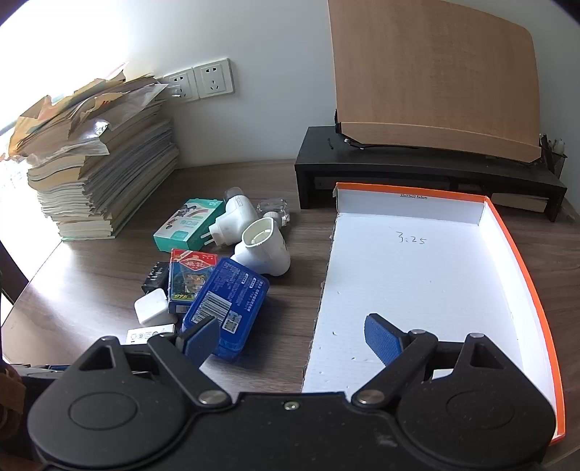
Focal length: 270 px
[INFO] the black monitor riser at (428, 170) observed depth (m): 0.339
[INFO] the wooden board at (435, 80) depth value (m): 0.318
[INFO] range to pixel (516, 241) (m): 0.308
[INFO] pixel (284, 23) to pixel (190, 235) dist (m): 0.450
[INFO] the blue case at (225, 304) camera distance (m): 0.241
